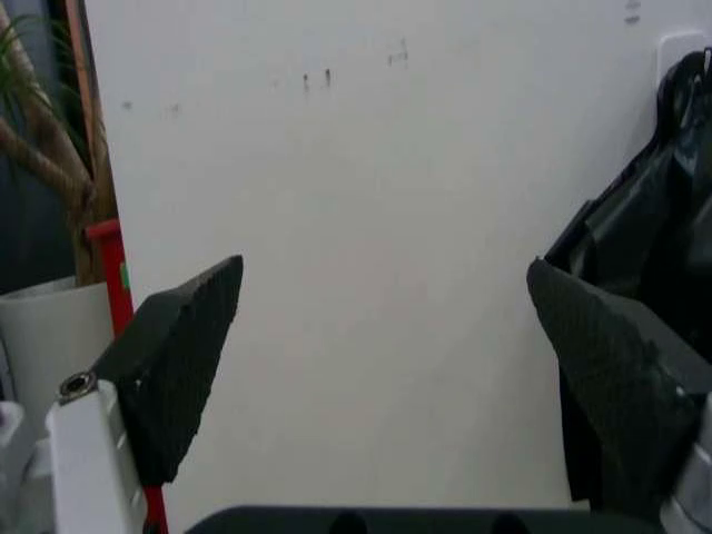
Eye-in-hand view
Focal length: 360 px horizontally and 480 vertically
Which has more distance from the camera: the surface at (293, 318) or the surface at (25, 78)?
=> The surface at (25, 78) is farther.
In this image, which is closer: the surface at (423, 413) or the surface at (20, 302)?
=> I'd say the surface at (423, 413).
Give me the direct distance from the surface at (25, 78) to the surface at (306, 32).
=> Looks like 76.7 cm.
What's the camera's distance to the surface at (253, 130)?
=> Maybe 49.5 cm.
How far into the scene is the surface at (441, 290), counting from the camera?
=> Estimated at 49.3 cm.
